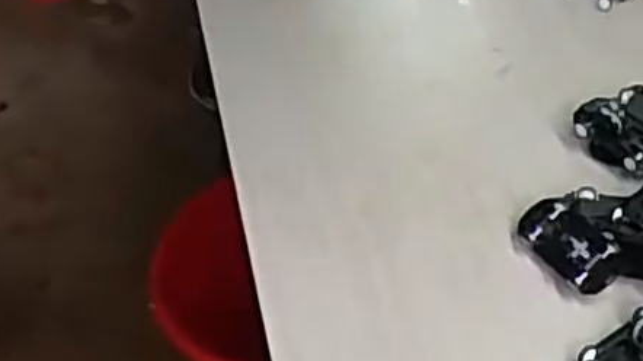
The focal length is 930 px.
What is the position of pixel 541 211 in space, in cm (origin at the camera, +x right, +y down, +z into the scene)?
(11.7, 1.6, 48.8)

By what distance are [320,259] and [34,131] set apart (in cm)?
135.4

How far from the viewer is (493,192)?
0.522 meters

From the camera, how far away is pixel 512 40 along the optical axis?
64.8cm

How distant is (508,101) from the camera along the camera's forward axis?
59.4 centimetres

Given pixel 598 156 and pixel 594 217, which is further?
pixel 598 156

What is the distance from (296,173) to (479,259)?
132mm

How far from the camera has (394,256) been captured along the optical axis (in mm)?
498

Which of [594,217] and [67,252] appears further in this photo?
[67,252]

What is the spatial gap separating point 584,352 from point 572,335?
13 mm

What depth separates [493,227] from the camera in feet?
1.643

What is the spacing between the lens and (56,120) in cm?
176.7

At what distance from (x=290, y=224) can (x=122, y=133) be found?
3.805 ft

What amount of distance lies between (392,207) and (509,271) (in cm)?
8.7

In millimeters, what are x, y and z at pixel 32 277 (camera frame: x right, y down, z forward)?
(-454, 156, 1553)

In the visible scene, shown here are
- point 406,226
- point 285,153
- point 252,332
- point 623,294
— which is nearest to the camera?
point 623,294

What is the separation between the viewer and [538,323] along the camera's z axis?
0.440m

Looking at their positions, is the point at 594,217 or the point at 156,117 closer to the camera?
the point at 594,217

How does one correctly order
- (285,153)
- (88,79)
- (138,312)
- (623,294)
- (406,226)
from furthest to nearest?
(88,79), (138,312), (285,153), (406,226), (623,294)

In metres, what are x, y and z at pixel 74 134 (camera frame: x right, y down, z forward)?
(-0.417, -0.076, 1.680)

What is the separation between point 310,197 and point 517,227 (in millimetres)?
122

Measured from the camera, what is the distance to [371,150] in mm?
581

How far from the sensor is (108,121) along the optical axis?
5.475ft
